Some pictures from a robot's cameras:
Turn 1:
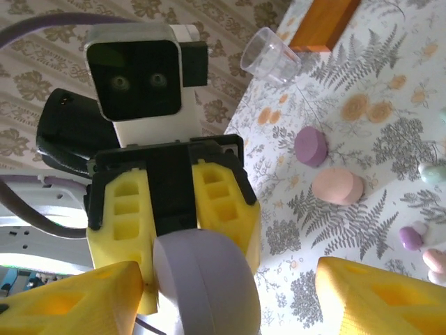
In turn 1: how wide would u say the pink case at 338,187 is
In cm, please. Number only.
5.9
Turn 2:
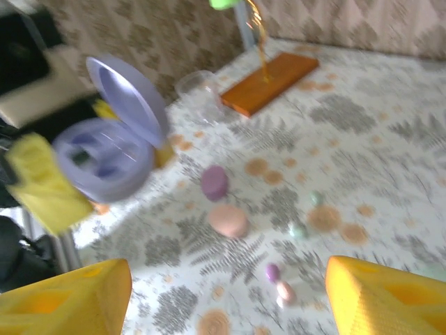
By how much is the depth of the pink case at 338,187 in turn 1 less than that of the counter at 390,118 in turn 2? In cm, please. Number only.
13.4
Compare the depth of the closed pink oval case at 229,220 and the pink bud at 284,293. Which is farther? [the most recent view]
closed pink oval case
